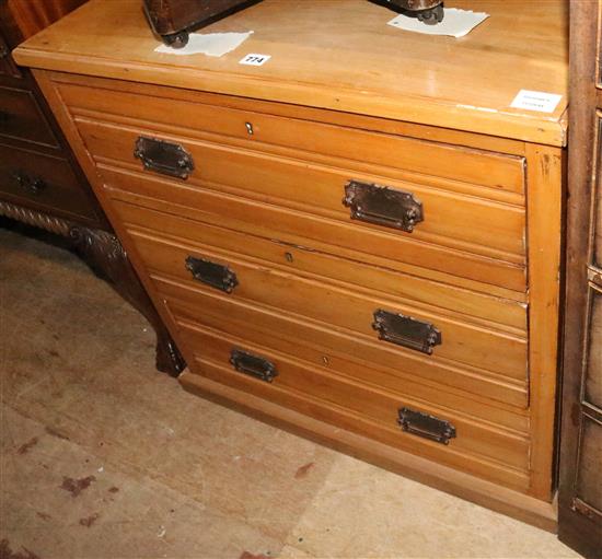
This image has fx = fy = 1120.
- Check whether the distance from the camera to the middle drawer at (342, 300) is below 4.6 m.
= Yes
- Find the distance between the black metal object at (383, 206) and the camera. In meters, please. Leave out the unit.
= 1.76
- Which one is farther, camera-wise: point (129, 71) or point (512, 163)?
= point (129, 71)
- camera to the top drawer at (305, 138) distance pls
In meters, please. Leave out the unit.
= 1.75
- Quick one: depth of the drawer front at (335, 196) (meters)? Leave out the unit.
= 1.81
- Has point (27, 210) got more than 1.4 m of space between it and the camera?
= Yes
